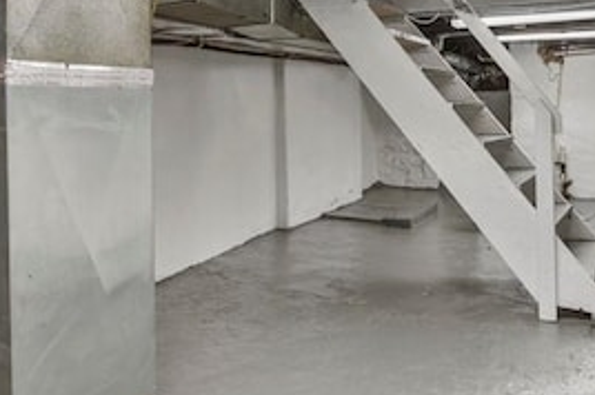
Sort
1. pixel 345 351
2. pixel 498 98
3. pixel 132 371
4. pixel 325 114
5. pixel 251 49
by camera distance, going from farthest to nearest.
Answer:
pixel 498 98, pixel 325 114, pixel 251 49, pixel 345 351, pixel 132 371

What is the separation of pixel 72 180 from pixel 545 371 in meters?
2.18

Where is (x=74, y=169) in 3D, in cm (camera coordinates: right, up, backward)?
(-74, 11, -218)

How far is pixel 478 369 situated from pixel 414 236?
292cm

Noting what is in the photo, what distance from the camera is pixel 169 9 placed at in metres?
2.88

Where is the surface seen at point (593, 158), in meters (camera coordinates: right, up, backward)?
(3.59, 0.47, -7.06)

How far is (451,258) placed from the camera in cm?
488

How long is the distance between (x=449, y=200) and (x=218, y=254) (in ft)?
11.2

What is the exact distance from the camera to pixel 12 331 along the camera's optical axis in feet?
6.75

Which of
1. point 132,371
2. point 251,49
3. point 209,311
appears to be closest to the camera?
point 132,371

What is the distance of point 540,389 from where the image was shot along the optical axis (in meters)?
2.68

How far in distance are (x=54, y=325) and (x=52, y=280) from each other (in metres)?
0.15

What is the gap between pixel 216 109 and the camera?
516 centimetres

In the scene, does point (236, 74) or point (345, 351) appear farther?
point (236, 74)

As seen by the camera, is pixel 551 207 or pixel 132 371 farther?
pixel 551 207

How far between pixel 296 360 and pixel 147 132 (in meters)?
1.35

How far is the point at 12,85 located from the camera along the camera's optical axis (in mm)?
1941

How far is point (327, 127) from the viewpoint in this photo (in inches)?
277

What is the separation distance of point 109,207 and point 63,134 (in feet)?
1.14

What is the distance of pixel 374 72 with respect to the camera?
3587 millimetres

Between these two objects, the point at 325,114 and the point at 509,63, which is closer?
the point at 509,63

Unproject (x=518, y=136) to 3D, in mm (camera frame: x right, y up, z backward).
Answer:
(2684, 746, -7131)

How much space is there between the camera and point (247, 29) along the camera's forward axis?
354 centimetres
